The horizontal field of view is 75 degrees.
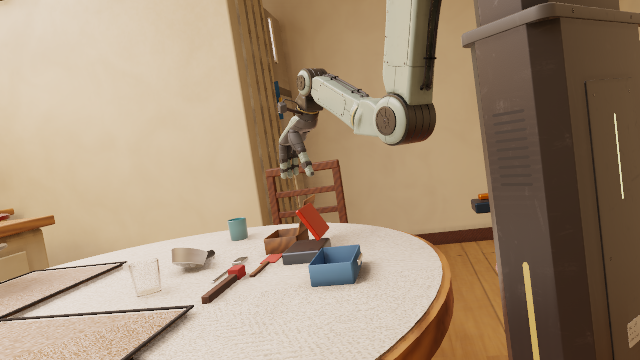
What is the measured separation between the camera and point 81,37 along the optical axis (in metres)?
2.949

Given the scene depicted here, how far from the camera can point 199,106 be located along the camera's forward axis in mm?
2817

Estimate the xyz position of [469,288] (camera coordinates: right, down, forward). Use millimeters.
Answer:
(958, 695, 2666)

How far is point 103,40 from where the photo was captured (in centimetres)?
291.6

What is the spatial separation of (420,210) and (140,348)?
3.452 m

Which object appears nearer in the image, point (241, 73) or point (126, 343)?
point (126, 343)

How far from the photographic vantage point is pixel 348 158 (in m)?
3.953

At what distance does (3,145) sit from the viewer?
3.179 metres

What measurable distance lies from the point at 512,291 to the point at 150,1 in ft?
9.811

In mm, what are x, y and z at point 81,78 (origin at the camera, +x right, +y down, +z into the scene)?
(-1709, -727, 2982)

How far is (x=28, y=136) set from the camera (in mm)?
3124

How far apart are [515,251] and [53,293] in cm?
106.0

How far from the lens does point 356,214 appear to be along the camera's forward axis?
399.1 centimetres

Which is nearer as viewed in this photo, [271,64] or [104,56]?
[104,56]

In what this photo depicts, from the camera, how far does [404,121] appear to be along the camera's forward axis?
0.774 metres

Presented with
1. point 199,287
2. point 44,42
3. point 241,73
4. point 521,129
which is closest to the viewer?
point 521,129

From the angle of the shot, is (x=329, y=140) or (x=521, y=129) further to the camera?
(x=329, y=140)

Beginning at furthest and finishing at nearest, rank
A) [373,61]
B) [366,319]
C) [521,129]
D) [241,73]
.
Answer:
[373,61] → [241,73] → [366,319] → [521,129]

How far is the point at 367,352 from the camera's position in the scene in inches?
21.29

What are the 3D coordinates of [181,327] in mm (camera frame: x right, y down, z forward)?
(-241, 257, 724)

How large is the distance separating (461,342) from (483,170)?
2069 mm

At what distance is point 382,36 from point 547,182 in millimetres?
3557

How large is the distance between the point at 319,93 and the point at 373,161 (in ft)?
9.611
